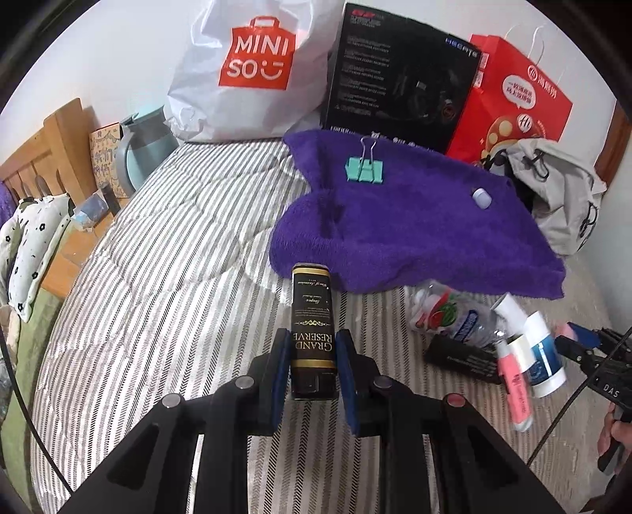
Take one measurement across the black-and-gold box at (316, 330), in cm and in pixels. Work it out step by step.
True size ≈ 2.2 cm
Edge pixels: (290, 332), (334, 330)
Size in pixels = sqrt((334 - 290)^2 + (332 - 330)^2) = 44 px
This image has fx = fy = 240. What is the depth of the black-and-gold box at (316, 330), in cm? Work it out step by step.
Distance from the camera = focal length * true size / size in pixels = 240 * 2.2 / 44 = 12.0 cm
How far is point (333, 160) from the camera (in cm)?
27.0
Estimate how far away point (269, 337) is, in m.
0.153
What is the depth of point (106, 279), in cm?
16.0
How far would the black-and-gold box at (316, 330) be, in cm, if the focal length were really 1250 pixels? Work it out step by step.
Distance from the camera = focal length * true size / size in pixels = 1250 * 2.2 / 44 = 62.5 cm
